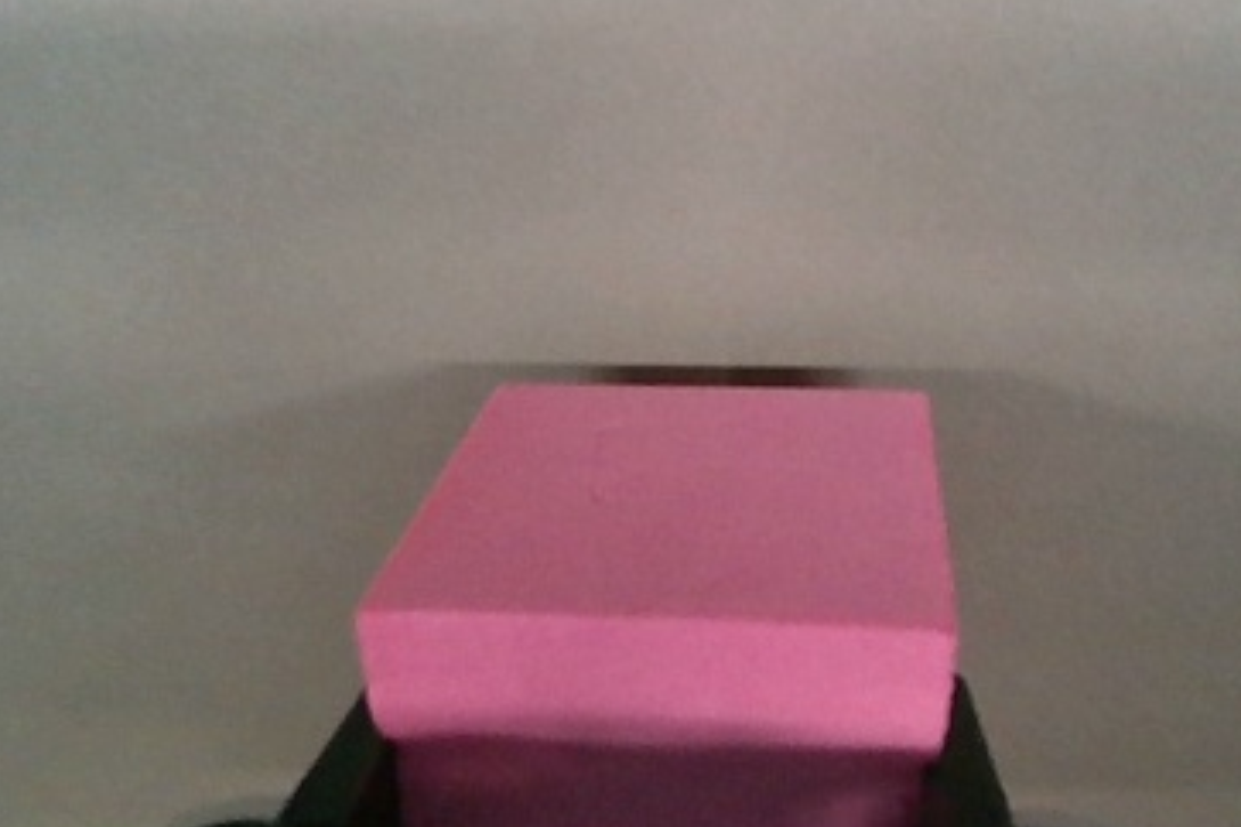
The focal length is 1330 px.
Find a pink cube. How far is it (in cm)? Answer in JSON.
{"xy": [654, 630], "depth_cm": 12.9}
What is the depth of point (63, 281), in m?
0.200
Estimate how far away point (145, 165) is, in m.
0.194
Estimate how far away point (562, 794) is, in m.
0.135
